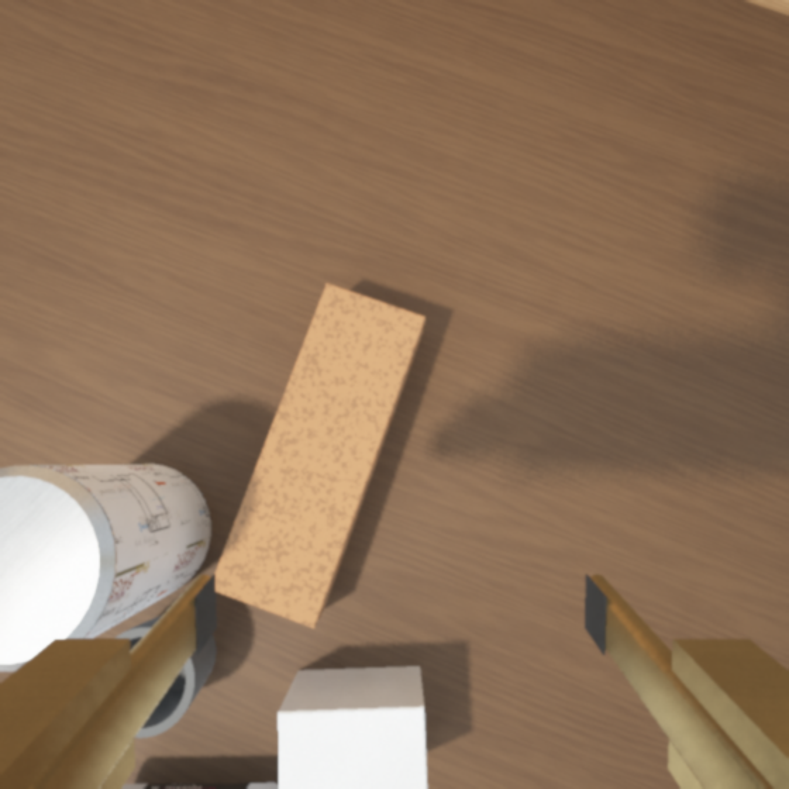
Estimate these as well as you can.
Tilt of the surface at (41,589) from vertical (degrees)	90°
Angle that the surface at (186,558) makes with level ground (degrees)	90°
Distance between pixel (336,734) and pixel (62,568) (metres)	0.139 m
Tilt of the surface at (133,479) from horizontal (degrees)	90°
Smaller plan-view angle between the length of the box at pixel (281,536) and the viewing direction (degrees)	23°
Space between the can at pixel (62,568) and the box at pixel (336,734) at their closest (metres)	0.078 m
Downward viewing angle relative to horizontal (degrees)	83°
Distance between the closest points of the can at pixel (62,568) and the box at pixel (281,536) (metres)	0.016 m
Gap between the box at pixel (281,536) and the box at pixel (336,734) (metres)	0.031 m
